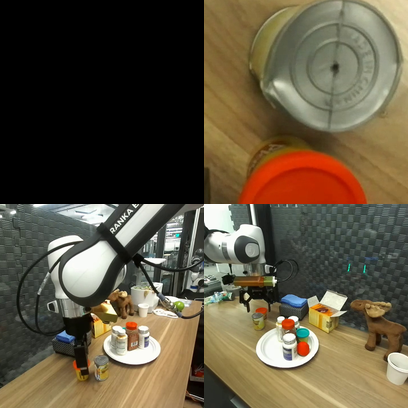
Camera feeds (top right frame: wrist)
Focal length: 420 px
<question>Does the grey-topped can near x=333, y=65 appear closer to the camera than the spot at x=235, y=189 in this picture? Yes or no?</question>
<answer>yes</answer>
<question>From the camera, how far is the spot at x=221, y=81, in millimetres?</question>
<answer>approximately 199 mm</answer>
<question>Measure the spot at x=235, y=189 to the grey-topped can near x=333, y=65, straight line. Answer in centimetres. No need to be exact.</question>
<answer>approximately 10 cm</answer>
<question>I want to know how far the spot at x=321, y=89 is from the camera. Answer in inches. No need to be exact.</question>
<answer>approximately 6 in</answer>
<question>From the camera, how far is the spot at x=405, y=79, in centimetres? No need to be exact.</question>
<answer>approximately 22 cm</answer>
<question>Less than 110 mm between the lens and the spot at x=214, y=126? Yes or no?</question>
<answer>no</answer>
